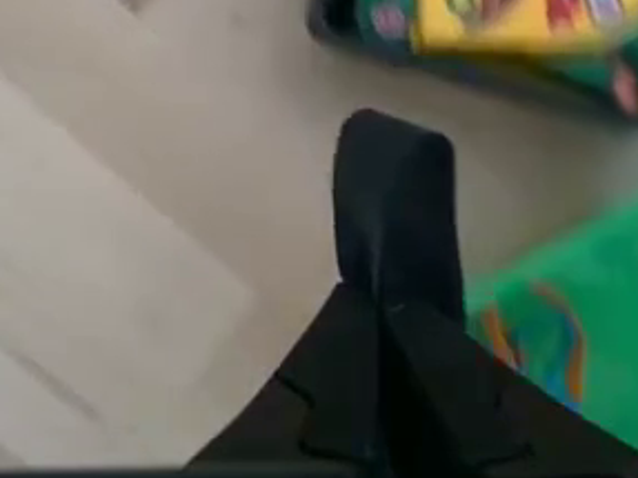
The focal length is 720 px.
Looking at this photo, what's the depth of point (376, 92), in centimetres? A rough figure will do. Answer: approximately 26cm
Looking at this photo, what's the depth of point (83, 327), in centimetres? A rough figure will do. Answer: approximately 25cm
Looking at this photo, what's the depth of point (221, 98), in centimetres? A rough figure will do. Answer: approximately 25cm
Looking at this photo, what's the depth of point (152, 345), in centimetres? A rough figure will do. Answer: approximately 25cm
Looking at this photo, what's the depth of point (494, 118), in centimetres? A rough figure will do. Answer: approximately 27cm
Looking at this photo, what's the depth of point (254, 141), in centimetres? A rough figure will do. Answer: approximately 25cm
